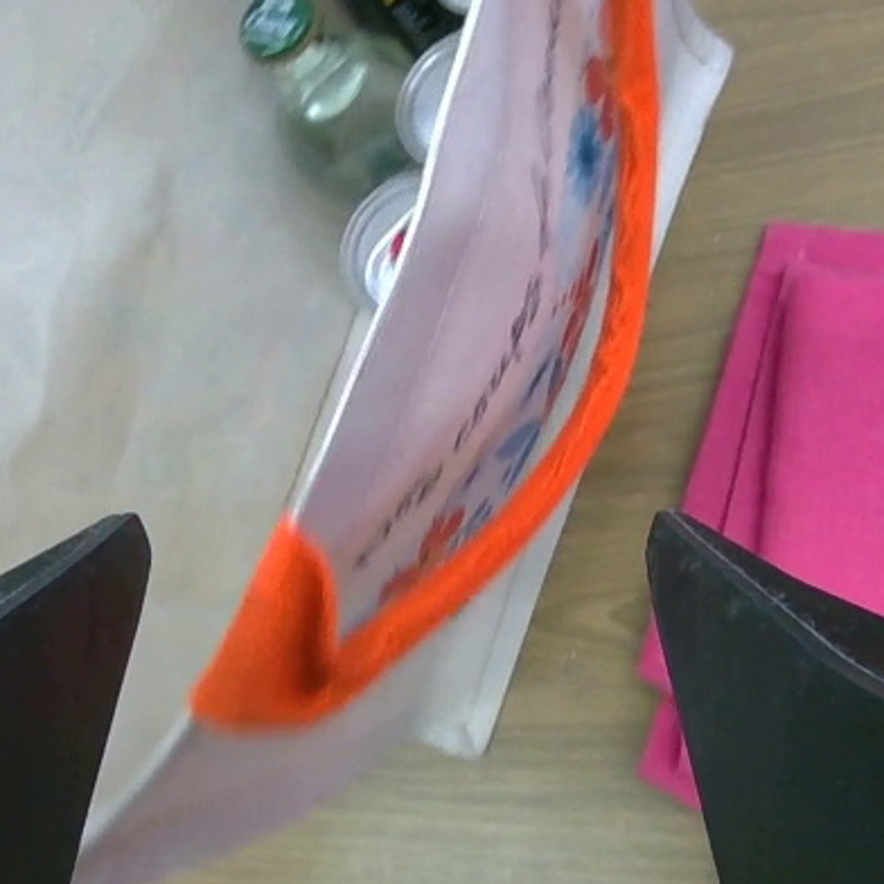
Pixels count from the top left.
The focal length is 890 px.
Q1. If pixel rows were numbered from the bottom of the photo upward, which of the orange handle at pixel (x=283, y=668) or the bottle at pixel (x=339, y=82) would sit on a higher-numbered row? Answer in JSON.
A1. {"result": "the bottle"}

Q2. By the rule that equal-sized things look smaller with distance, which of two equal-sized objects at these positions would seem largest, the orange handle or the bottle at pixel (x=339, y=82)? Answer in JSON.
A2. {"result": "the orange handle"}

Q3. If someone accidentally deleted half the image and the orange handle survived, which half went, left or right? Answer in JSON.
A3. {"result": "right"}

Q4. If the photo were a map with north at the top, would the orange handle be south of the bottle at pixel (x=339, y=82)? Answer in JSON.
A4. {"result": "yes"}

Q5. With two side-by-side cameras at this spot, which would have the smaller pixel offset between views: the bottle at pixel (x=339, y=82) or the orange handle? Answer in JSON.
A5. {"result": "the bottle"}

